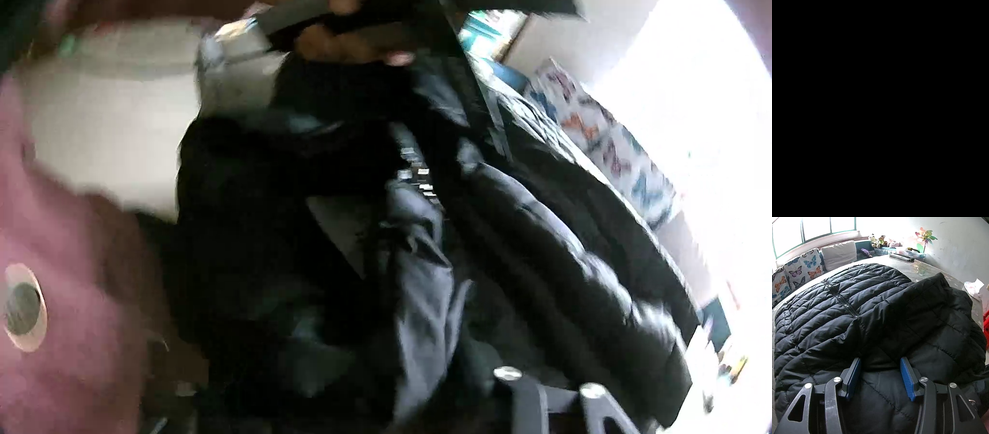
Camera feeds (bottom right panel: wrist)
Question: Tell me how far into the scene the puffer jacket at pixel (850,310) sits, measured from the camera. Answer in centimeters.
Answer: around 22.4 centimeters

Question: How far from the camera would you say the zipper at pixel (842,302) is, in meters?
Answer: around 0.244 meters

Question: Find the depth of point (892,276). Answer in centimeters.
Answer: around 30.6 centimeters

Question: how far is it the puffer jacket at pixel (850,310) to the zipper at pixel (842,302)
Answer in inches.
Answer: around 1.8 inches

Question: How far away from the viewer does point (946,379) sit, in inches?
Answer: around 3.7 inches

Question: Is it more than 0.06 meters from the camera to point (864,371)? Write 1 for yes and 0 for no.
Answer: 1

